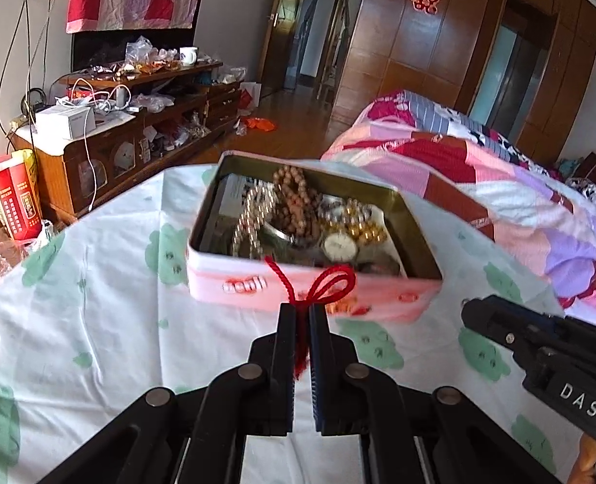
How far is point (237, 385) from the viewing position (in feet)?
0.237

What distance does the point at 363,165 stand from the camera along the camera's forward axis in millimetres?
660

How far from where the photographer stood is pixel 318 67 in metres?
3.699

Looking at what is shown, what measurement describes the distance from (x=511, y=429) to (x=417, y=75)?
3033mm

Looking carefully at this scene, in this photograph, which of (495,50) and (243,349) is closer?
(243,349)

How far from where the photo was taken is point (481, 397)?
0.182 metres

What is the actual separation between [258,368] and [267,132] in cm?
229.8

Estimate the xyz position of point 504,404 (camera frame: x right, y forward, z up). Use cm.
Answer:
(17.1, 17.6, -13.7)

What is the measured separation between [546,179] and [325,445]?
4.130 feet

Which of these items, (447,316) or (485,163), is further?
(485,163)

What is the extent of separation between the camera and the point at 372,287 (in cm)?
20.6

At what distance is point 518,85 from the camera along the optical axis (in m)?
2.342

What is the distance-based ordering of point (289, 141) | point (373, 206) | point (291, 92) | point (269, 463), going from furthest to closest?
point (291, 92) > point (289, 141) > point (373, 206) > point (269, 463)

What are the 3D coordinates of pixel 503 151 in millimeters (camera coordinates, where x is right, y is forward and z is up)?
(945, 1090, 409)

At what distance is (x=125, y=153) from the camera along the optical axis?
1084 millimetres

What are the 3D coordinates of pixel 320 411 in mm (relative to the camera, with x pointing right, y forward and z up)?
(6, 69, -44)

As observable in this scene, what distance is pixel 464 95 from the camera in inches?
90.02

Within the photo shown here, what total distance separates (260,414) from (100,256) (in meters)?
0.204

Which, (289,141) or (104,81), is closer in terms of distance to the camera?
(104,81)

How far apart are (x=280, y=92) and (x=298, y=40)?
0.856m

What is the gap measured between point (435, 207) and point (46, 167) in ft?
4.012

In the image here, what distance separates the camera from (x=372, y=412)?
6.3 cm

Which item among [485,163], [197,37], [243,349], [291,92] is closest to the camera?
[243,349]
